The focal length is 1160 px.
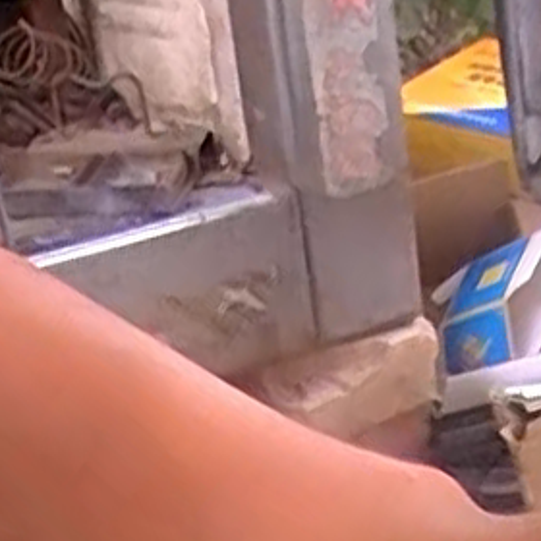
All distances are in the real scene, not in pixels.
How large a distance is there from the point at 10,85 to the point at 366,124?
0.269 m

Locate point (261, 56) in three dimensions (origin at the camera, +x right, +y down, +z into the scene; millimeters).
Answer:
(-5, -120, 675)

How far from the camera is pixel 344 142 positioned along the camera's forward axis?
695mm

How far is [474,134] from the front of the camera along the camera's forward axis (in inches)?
32.57

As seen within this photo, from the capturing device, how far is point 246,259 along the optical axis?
684mm

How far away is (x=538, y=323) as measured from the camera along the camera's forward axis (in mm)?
782

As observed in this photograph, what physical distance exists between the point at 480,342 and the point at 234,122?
0.783 ft

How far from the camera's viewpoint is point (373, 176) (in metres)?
0.710

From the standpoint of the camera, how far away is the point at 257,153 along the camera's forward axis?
0.700m

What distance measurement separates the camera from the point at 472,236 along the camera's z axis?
879 millimetres

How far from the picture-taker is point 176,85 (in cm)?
77.6

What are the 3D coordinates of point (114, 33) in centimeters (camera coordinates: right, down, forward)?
(-10.8, -16.4, 83.9)

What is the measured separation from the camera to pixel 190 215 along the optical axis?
65.5cm

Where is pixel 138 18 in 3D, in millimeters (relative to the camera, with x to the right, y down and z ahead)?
(-87, -166, 799)
